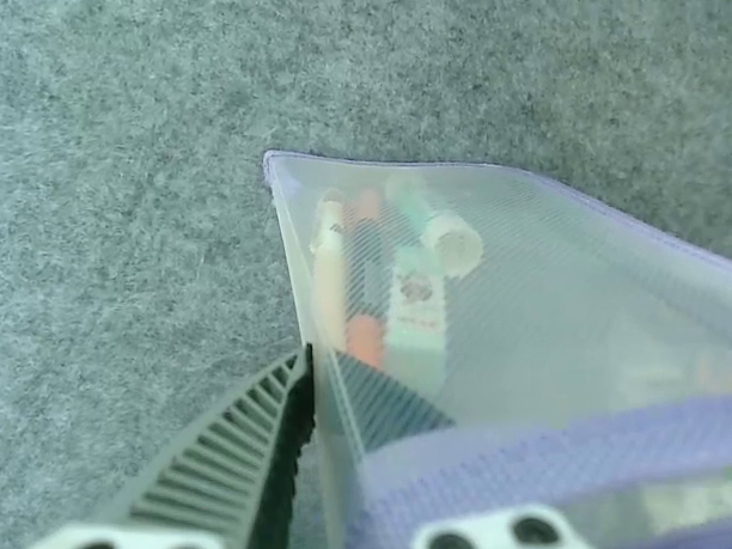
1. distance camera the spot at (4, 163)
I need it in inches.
Maybe 9.0 inches.
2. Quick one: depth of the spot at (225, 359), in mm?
The spot at (225, 359) sits about 255 millimeters away.
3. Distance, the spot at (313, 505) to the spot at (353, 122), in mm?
My estimate is 190 millimeters.
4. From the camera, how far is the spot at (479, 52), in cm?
Roughly 27.3 centimeters from the viewpoint.
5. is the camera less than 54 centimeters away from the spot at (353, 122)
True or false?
true
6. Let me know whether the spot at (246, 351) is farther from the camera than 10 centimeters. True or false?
true
